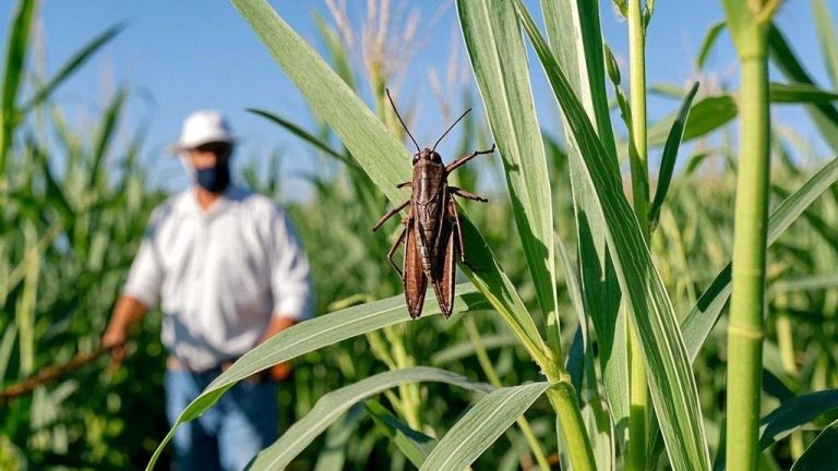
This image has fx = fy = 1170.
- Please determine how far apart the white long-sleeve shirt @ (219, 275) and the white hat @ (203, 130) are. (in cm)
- 58.7 centimeters
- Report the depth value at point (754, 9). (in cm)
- 106.7 centimeters
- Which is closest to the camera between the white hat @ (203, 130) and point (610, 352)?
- Point (610, 352)
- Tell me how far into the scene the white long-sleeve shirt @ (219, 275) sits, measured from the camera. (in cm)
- 441.0 centimeters
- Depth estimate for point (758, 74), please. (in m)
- 1.078 meters
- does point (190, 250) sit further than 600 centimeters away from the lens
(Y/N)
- N
